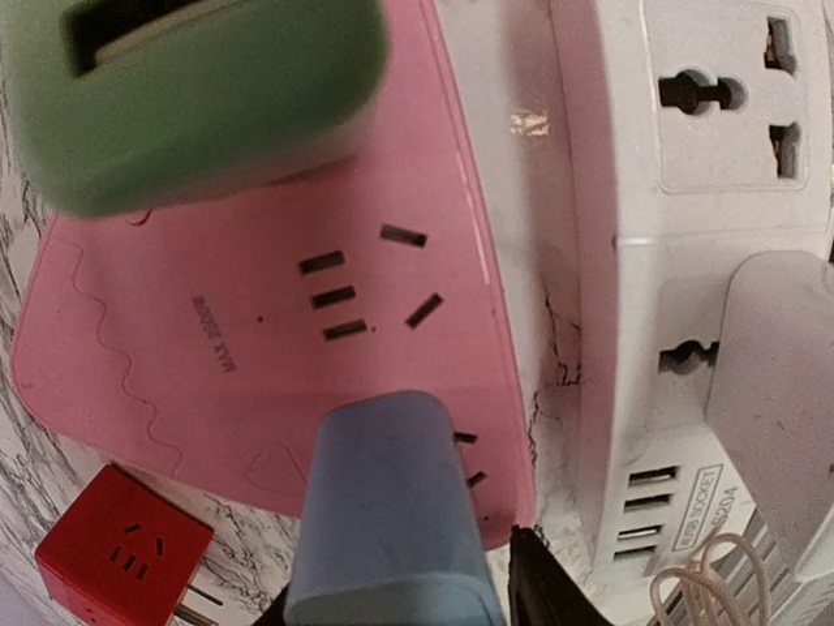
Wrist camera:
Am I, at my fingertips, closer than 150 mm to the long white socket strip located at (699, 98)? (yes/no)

Yes

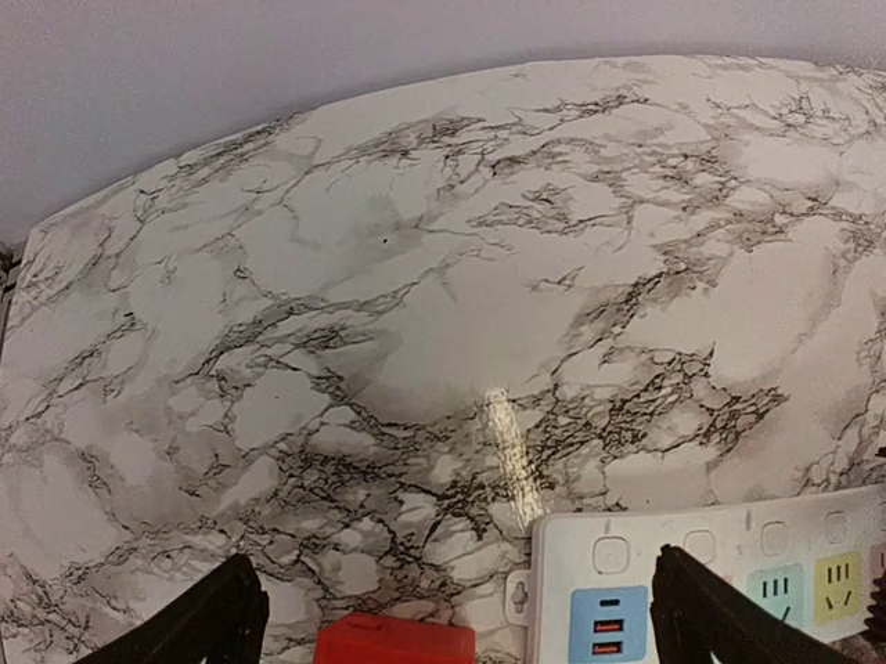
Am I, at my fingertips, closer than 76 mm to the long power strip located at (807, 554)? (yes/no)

No

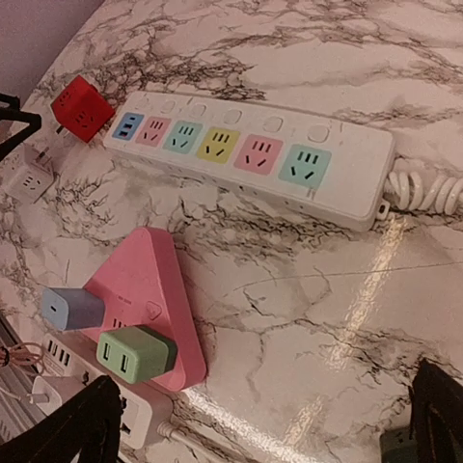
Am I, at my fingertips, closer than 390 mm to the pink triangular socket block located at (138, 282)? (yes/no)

Yes

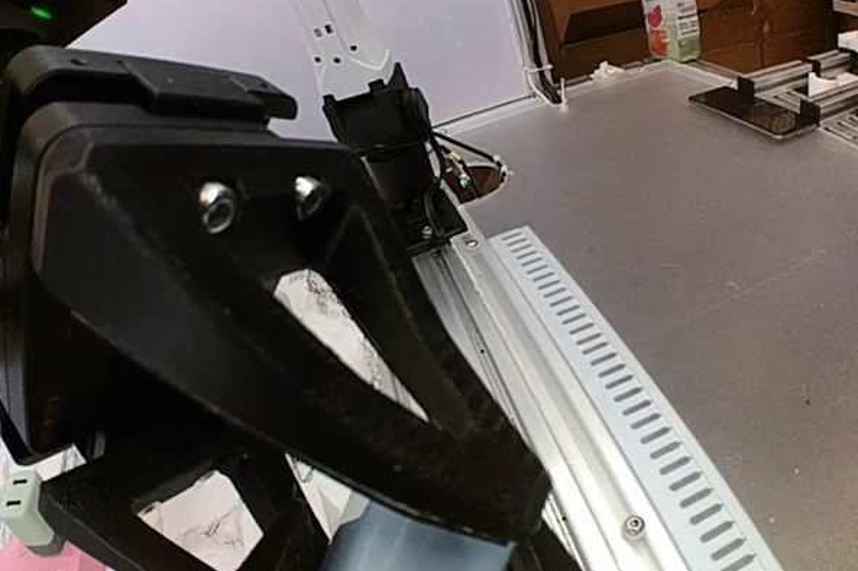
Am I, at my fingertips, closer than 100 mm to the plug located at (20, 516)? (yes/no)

No

